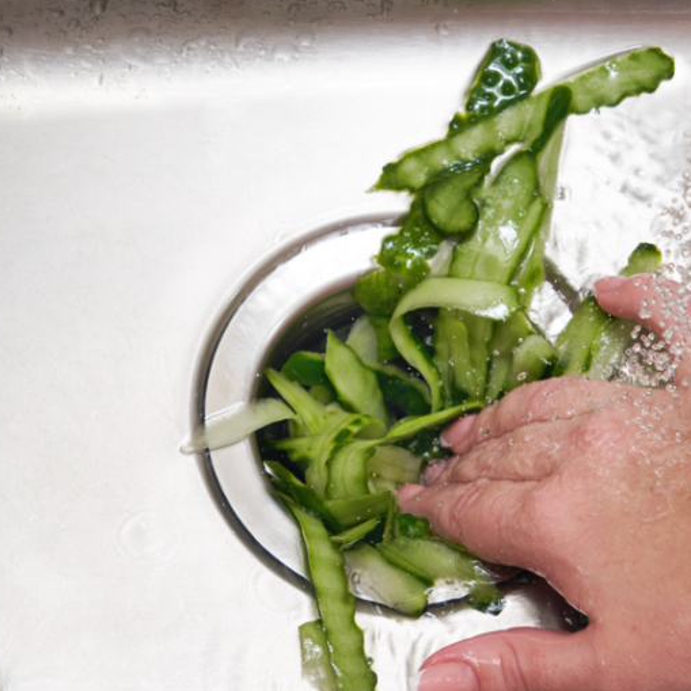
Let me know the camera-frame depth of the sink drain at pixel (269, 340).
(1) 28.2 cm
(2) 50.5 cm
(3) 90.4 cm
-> (2)
